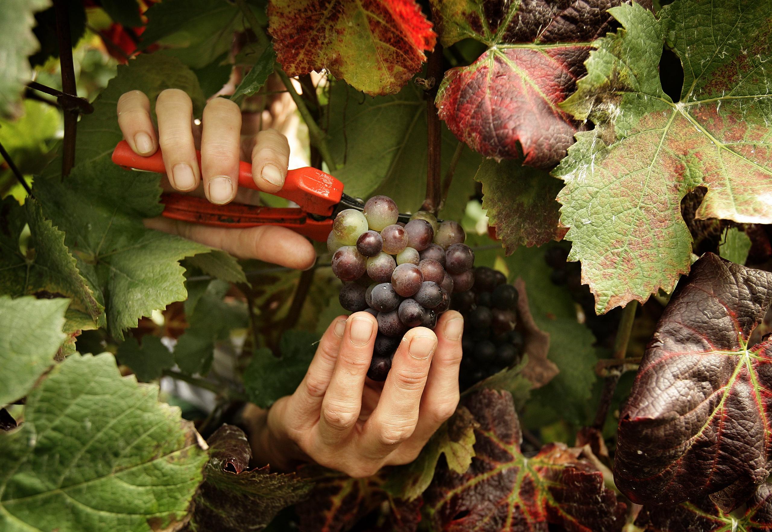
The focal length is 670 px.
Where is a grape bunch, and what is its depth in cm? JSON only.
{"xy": [397, 270], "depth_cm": 34.8}
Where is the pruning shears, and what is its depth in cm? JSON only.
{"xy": [295, 189], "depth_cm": 39.5}
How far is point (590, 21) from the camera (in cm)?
33.6
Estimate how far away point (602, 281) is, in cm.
32.8
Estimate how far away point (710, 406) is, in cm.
33.1
